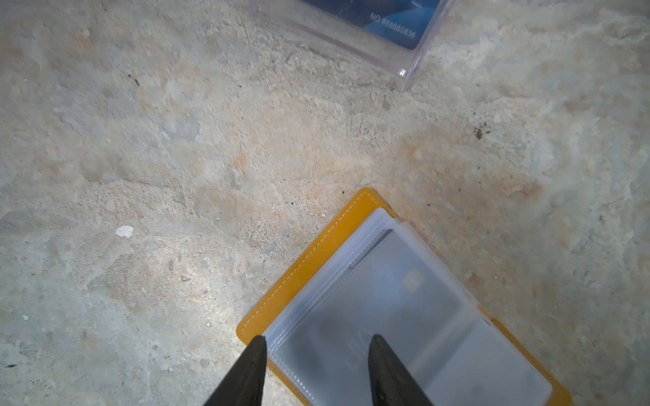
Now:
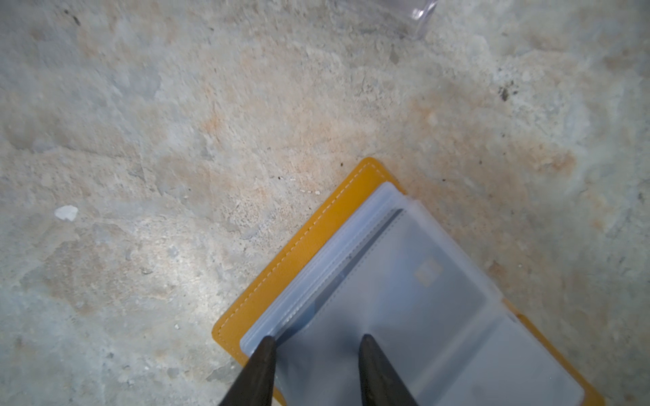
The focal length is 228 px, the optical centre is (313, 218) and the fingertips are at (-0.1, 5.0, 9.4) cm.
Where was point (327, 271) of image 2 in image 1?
[331, 279]
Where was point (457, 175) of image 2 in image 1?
[440, 201]
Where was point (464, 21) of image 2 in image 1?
[444, 75]
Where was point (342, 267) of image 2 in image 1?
[343, 276]
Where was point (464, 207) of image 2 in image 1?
[446, 227]
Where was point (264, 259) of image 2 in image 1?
[280, 270]
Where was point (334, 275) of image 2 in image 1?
[337, 282]
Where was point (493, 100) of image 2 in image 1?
[469, 138]
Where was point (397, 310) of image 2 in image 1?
[389, 313]
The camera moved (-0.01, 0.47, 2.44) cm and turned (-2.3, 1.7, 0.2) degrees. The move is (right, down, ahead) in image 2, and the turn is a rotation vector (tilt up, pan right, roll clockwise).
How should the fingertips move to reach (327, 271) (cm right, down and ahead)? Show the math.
Match in image 1: (331, 279)
Lens distortion: small
Without the rotation = (331, 279) rotated by (2.3, -1.7, -0.2) degrees = (324, 269)
Parallax in x = 324 - 327 = -3 px, too small to triangulate
Estimated depth ≈ 10.0 cm
Right of the camera = (x - centre x) × depth / focal length = (327 - 313) × 10.0 / 228 = 0.6 cm
Down from the camera = (y - centre y) × depth / focal length = (271 - 218) × 10.0 / 228 = 2.3 cm
From the fingertips = (right, down, depth) - fingertips = (0.6, 2.3, 10.0) - (-0.1, 5.0, 9.4) = (0.7, -2.7, 0.6) cm
Between the fingers? no
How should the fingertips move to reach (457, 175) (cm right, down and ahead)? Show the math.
Match in image 1: (440, 201)
Lens distortion: small
Without the rotation = (440, 201) rotated by (2.3, -1.7, -0.2) degrees = (432, 192)
Parallax in x = 432 - 457 = -25 px
Pixels from centre = 432 - 313 = 119 px
Depth = (focal length × move right - pixels from centre × move ahead) / parallax = (228 × (-0.01) - 119 × 2.44) / (-25) = (-2.28 - 290.36) / (-25) = -292.64 / (-25) = 11.7 cm
Right of the camera = (x - centre x) × depth / focal length = (457 - 313) × 11.7 / 228 = 7.4 cm
Down from the camera = (y - centre y) × depth / focal length = (175 - 218) × 11.7 / 228 = -2.2 cm
From the fingertips = (right, down, depth) - fingertips = (7.4, -2.2, 11.7) - (-0.1, 5.0, 9.4) = (7.5, -7.2, 2.3) cm
Between the fingers? no
